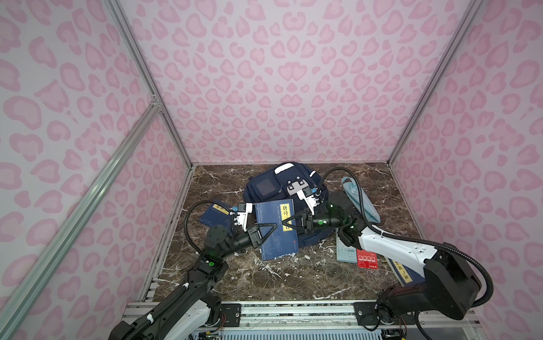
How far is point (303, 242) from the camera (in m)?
0.871
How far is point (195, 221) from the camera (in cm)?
99.5
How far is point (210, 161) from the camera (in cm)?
126.8
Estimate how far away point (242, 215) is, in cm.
68.1
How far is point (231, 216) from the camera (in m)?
0.663
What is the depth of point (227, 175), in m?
1.184
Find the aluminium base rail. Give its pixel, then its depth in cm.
(340, 314), 76.3 cm
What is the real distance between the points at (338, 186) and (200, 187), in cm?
73.6
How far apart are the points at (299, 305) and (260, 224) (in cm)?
35.5
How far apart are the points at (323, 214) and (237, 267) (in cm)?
43.1
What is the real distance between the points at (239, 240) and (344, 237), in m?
0.315
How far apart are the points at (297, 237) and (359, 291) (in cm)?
34.2
